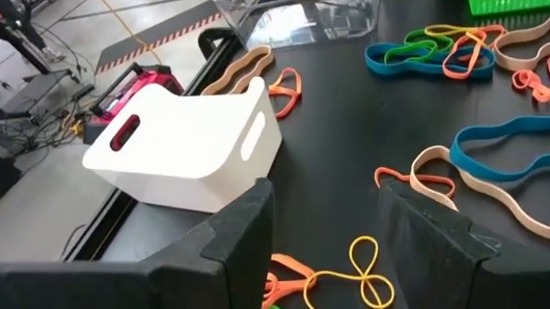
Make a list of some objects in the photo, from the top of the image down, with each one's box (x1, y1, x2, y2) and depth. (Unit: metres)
yellow rubber band: [424, 24, 477, 36], 0.447 m
green rubber band: [404, 29, 453, 53], 0.431 m
orange rubber band: [442, 29, 487, 80], 0.409 m
green rubber band: [384, 40, 436, 64], 0.424 m
blue rubber band: [364, 43, 495, 79], 0.458 m
beige rubber band: [201, 46, 274, 95], 0.559 m
orange rubber band: [268, 67, 302, 118], 0.475 m
white plastic bin: [83, 78, 282, 213], 0.434 m

